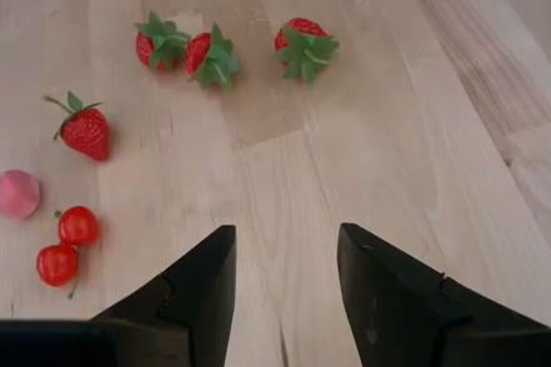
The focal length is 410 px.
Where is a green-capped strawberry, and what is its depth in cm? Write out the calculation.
Location: (210, 60)
Opposite edges: (196, 36), (228, 86)
Size in the image = sqrt((228 - 196)^2 + (86 - 36)^2) = 59 px
Physical size: about 3.8 cm
Distance from the camera = focal length * physical size / size in the image = 410 * 3.8 / 59 = 26.4 cm
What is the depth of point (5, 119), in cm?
31.9
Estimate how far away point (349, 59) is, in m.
0.259
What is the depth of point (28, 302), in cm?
25.2
